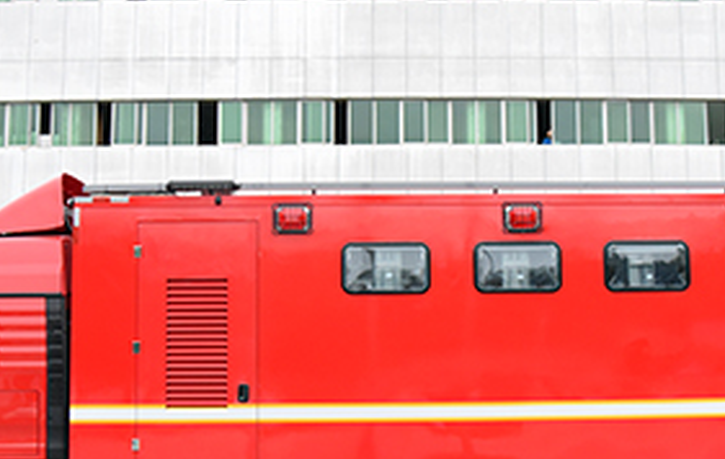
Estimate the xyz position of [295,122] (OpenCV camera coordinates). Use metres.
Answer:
(-2.03, -3.26, 27.94)

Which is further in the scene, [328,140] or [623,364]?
[328,140]

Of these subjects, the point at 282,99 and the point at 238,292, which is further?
the point at 282,99

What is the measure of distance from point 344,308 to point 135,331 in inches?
77.7

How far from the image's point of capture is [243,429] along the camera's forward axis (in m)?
8.48

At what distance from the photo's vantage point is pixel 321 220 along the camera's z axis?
28.5 ft

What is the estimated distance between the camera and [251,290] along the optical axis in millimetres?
8618

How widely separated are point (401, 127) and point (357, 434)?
20.0 metres

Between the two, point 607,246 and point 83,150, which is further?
point 83,150

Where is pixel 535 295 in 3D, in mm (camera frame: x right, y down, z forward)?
(1639, 624, 8600)

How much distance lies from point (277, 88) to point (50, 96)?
275 inches

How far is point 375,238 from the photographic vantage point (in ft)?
28.3

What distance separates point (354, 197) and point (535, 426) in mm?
2731

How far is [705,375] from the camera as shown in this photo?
854 centimetres

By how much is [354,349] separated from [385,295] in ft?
1.91

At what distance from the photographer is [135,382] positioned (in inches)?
338

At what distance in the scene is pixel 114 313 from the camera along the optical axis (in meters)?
8.68

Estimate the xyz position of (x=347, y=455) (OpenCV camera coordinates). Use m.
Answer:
(-0.14, 2.09, 8.45)

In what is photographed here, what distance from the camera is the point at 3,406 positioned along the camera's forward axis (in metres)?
8.78

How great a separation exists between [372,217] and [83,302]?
284 cm

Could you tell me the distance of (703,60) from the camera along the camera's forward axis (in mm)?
27791
